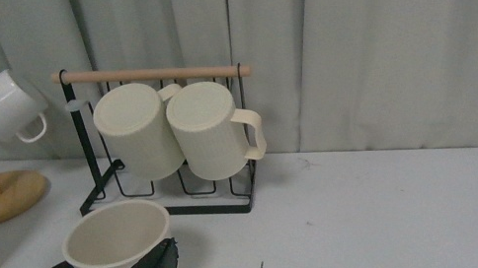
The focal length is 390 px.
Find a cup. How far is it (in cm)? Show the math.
Position in the image: (7, 105)
Opposite edges: (10, 72), (10, 138)
Span in the image = 138 - 72 = 66 px
True span: about 8.6 cm
Distance = focal length * true span / span in the image = 390 * 8.6 / 66 = 50.8 cm
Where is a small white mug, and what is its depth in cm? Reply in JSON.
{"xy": [206, 122], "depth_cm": 42.2}
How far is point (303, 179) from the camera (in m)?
0.59
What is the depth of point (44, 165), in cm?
64.6
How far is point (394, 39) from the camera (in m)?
0.53
